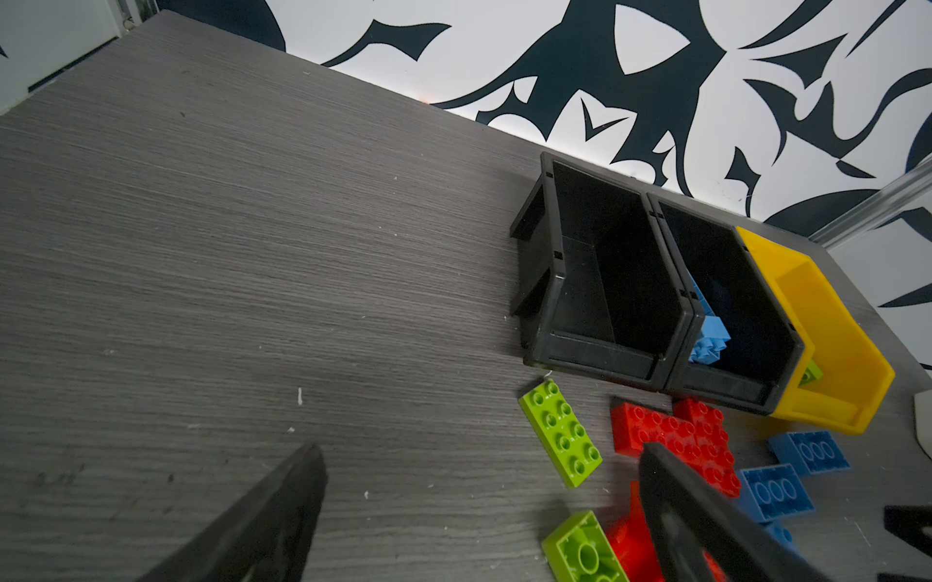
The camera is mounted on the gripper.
Is the separation between the studs-up green brick at (574, 453) and the tool tip below 10cm? (Y/N)
N.

vertical offset, wrist-cam image, gripper line to the lime green lego at (577, 550)
Answer in a sentence.
In the gripper frame, the vertical correction needed to align with the lime green lego at (577, 550) is 12.5cm down.

Please report the left/right offset of the lime green lego at (577, 550) from the gripper. Answer in a sentence.
Taken left-right from the claw, the lime green lego at (577, 550) is located 5.8cm to the right.

How far does the hand have to reach forward to get level with the lime green lego at (577, 550)? Answer in a sentence.
The remaining forward travel before the fingers are even with the lime green lego at (577, 550) is 3.9cm.

The gripper needs to line up with the yellow bin at (836, 403); what side-to-side move does that take? Answer in a sentence.
Compared with the fingertips, the yellow bin at (836, 403) sits off to the side by 35.3cm to the right.

